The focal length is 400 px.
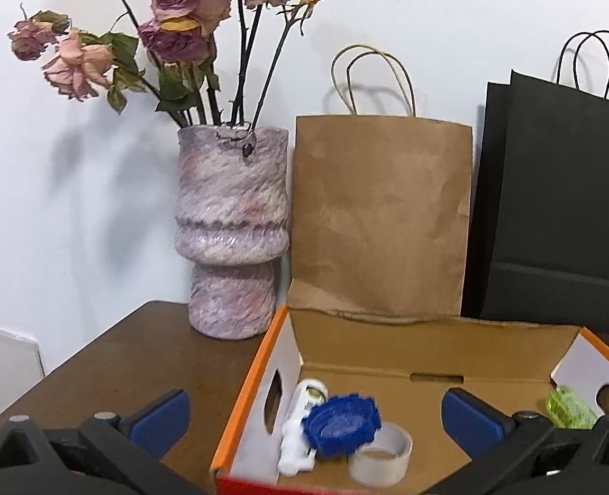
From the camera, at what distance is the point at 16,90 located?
22.18 inches

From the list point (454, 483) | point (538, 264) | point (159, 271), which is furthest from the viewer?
point (159, 271)

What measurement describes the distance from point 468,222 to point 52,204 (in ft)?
2.15

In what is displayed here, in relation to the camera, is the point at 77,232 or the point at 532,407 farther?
the point at 77,232

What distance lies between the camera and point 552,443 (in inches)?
2.97

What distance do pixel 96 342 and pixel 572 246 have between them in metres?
0.55

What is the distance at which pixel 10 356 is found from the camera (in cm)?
70.3

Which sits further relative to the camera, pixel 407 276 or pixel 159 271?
pixel 159 271

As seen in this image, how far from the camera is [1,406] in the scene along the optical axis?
2.513 feet

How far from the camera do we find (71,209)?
0.59 m

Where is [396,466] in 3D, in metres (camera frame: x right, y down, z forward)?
(0.062, 0.146, 0.232)

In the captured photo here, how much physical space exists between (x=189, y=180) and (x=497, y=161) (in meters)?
0.32

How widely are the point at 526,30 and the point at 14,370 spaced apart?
45.85 inches

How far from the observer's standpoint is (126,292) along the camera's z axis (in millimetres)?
599

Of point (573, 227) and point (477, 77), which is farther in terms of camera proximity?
point (477, 77)

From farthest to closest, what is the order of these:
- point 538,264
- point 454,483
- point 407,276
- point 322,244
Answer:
point 322,244 > point 407,276 > point 538,264 > point 454,483

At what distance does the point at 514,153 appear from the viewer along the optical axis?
345 mm

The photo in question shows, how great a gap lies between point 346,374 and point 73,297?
52.8cm

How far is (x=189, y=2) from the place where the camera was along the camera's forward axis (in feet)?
0.91

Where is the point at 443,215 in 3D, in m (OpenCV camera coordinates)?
(0.151, -0.037, 0.414)

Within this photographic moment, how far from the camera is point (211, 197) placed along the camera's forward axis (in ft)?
1.30

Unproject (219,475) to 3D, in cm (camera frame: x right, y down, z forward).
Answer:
(-4.1, 10.6, 16.1)

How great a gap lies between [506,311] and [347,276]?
0.594ft
